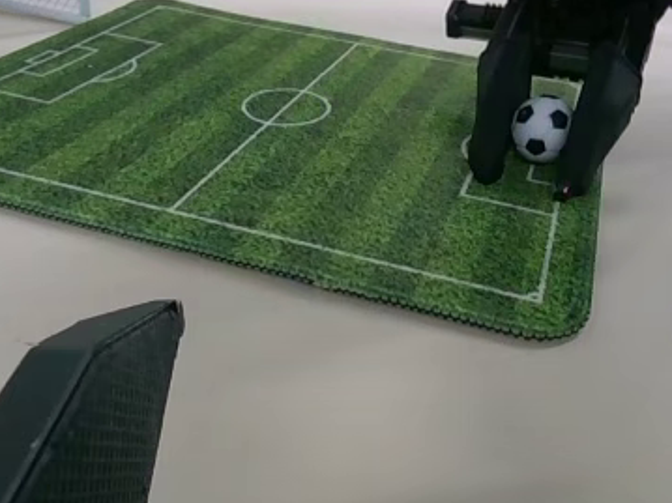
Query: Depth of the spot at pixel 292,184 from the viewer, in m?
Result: Approximately 0.226 m.
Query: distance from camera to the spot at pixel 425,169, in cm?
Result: Estimated at 24.0 cm.
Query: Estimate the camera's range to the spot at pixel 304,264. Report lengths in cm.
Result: Approximately 19.2 cm.
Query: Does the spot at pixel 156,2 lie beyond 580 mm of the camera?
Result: No
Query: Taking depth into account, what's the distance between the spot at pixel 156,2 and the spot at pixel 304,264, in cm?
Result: Close to 23.2 cm.
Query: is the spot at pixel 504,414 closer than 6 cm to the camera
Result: No
